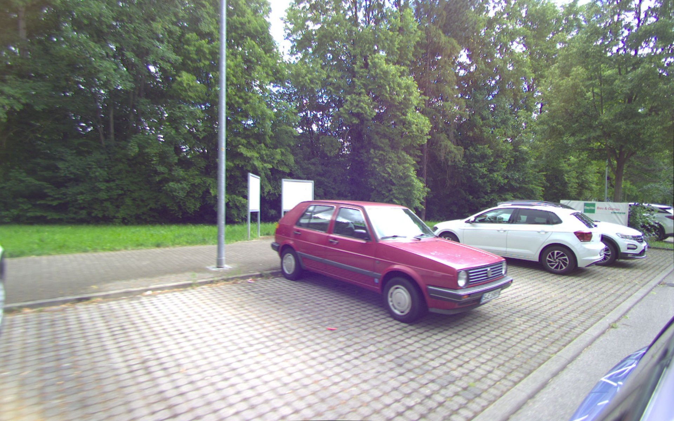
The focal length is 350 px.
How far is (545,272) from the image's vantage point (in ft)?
24.6

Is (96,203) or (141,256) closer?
(141,256)

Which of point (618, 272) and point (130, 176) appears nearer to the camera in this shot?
point (618, 272)

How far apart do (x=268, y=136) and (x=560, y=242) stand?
59.4ft

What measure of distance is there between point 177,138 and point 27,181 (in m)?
7.78

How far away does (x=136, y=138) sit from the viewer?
665 inches

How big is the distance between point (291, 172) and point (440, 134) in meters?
10.6

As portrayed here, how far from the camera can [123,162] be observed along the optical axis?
1979cm

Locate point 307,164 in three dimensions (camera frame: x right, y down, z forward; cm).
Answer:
(-158, -255, 2189)

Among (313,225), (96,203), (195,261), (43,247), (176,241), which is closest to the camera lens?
(313,225)

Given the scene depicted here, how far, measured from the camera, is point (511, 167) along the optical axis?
2682cm

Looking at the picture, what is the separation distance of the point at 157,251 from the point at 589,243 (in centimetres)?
932

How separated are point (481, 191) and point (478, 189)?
1.55m

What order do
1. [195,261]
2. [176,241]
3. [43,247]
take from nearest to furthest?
[195,261], [43,247], [176,241]

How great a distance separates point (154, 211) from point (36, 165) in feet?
22.4

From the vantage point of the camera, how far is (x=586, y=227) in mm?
7386

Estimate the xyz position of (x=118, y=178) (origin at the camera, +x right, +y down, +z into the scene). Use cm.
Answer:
(-1142, -144, 1863)

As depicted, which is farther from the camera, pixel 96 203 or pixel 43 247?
pixel 96 203

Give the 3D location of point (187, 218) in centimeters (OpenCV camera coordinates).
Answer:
(-879, 71, 2111)

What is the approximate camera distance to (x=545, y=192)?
27857 mm

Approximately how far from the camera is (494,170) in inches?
1000

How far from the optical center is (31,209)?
1759 cm

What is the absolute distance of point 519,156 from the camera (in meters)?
26.7
